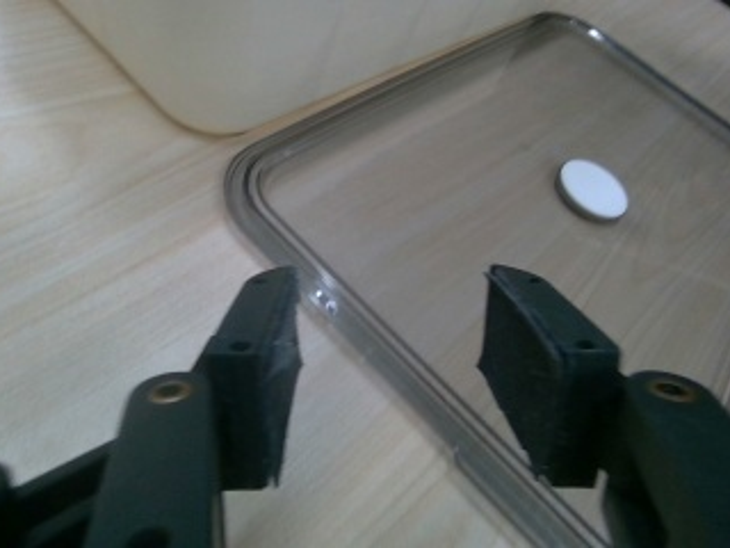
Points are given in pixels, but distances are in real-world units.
What's the length of the vector from the spot at pixel x=475, y=446 to the spot at pixel x=345, y=457? A rough figure will do. 43 mm
Please tell me the depth of the spot at pixel x=475, y=446 as seen from the camera. A rough figure will do. 157 mm
The spot at pixel x=14, y=272 or the spot at pixel x=455, y=149: which one is farther away from the camera? the spot at pixel x=455, y=149
